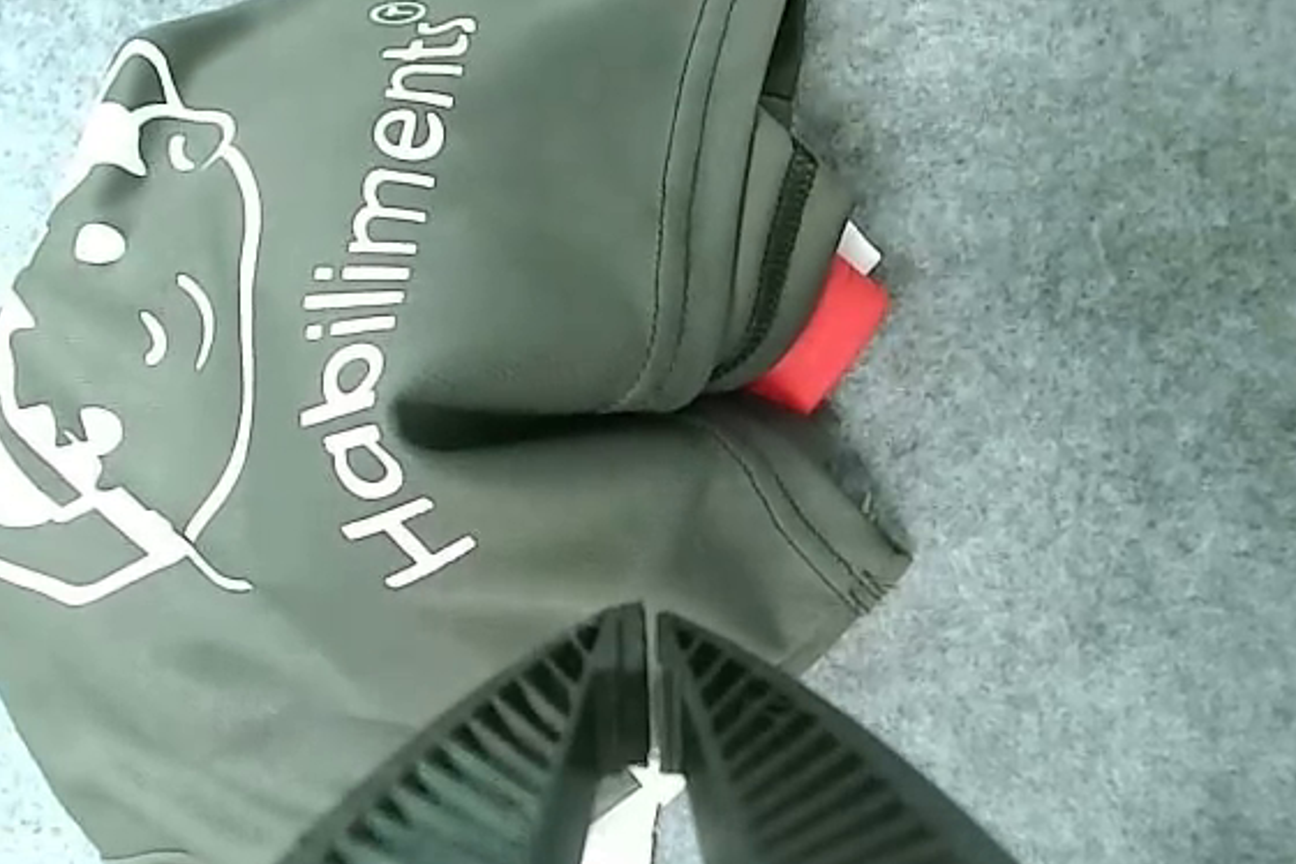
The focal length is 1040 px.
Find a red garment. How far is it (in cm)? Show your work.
Pixel: (821, 343)
Opposite edges: (784, 407), (877, 252)
Size in the image = √((877 − 784)² + (407 − 252)²) = 181 px
Actual size ≈ 4.6 cm
Depth = focal length × actual size ÷ size in the image = 1040 × 4.6 ÷ 181 = 26.4 cm
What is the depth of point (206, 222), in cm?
21.7
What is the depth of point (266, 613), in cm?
22.7
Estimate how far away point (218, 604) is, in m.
0.24
